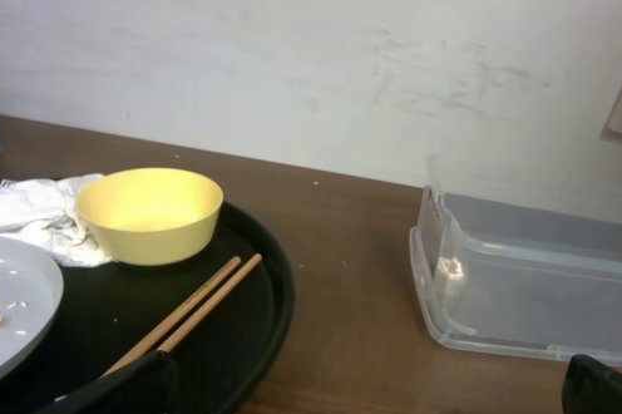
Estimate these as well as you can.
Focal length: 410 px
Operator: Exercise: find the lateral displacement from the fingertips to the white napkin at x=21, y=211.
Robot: Left 29.3 cm.
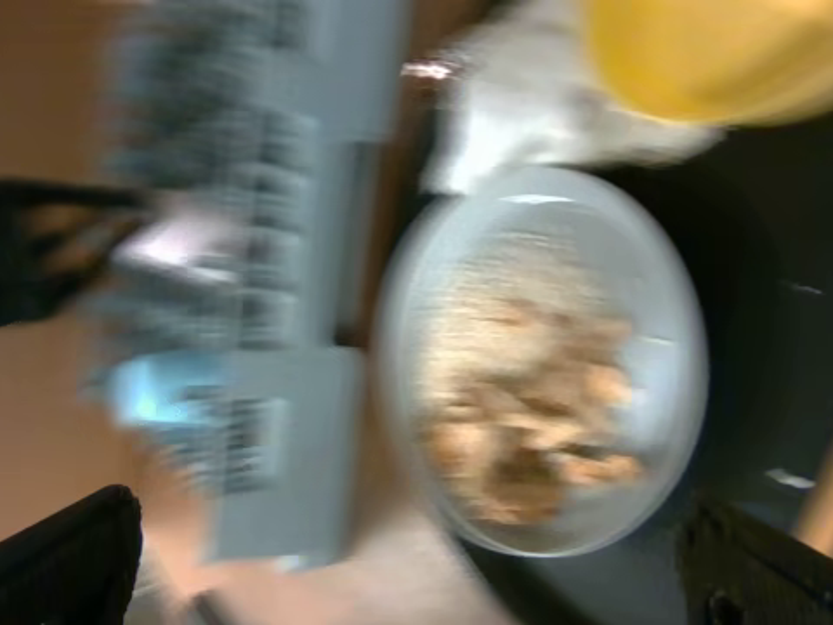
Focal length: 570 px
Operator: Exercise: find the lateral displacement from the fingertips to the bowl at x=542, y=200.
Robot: Right 6.8 cm.
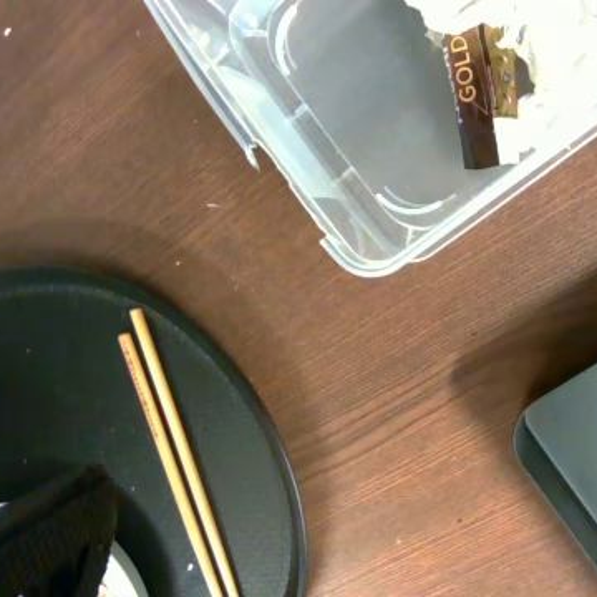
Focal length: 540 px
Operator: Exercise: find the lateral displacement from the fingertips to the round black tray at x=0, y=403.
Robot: Left 27.0 cm.
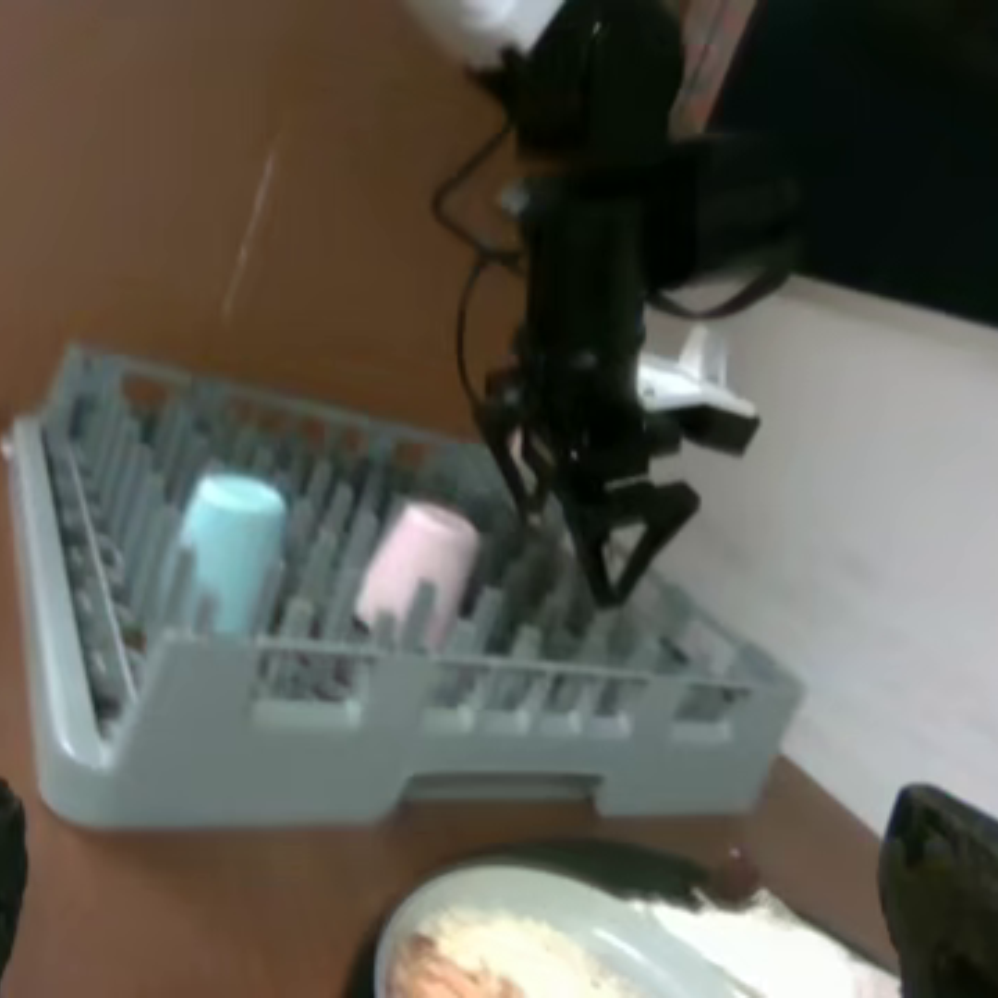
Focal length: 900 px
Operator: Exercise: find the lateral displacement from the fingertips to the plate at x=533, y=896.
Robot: Right 4.0 cm.
